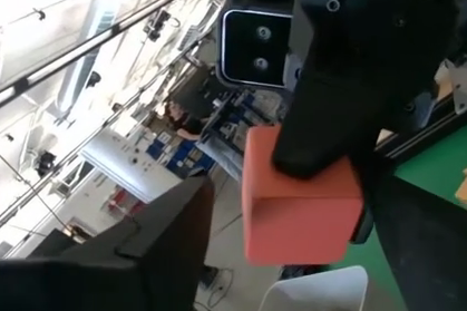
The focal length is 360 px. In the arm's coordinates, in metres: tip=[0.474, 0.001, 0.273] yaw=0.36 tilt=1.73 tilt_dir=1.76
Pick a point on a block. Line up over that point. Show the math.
Block: pixel (298, 211)
Where the gripper would land: (294, 185)
Offset right in the picture: about -0.002 m
Offset up in the picture: about -0.014 m
Picture right, in the arm's axes = (cos(yaw), sin(yaw)) = (cos(0.36), sin(0.36)) = (0.936, 0.352)
Picture up, in the arm's axes = (-sin(yaw), cos(yaw)) = (-0.352, 0.936)
Move = offset right * picture right + offset up * picture up = -0.002 * (0.936, 0.352) + (-0.014) * (-0.352, 0.936) = (0.003, -0.014) m
New position = tip + move = (0.474, 0.001) + (0.003, -0.014) = (0.477, -0.013) m
Length of the move = sqrt(0.003^2 + (-0.014)^2) = 0.014 m
Already lined up (within 0.02 m)? 0.014 < 0.02, so yes
